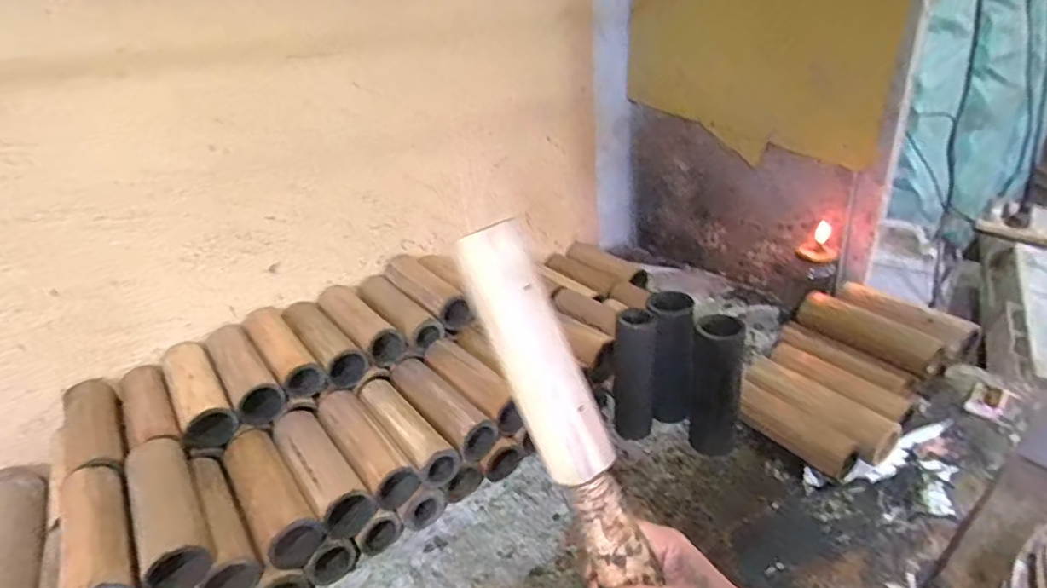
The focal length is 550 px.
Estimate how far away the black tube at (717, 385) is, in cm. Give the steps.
Edge pixels: (721, 314), (711, 456)
Real span ≈ 17.1 cm
Span in pixels = √((721 - 711)² + (456 - 314)²) = 142 px
Depth = focal length · real span / span in pixels = 550 · 17.1 / 142 = 66.2 cm
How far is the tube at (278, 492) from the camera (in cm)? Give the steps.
Edge pixels: (231, 441), (305, 564)
Real span ≈ 15.6 cm
Span in pixels = √((305 - 231)² + (564 - 441)²) = 144 px
Depth = focal length · real span / span in pixels = 550 · 15.6 / 144 = 59.6 cm
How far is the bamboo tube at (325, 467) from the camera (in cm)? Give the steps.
Edge pixels: (285, 414), (359, 532)
Real span ≈ 15.9 cm
Span in pixels = √((359 - 285)² + (532 - 414)²) = 139 px
Depth = focal length · real span / span in pixels = 550 · 15.9 / 139 = 62.9 cm
